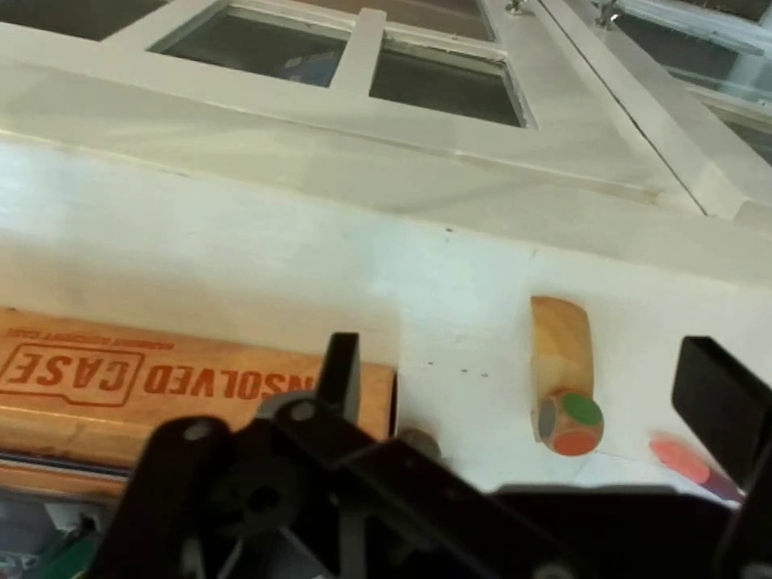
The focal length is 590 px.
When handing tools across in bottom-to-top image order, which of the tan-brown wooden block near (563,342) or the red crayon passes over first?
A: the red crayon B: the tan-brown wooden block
A: the red crayon
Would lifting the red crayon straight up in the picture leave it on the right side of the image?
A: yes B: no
A: yes
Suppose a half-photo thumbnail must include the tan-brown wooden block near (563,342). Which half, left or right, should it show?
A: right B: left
A: right
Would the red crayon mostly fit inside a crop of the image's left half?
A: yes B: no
B: no
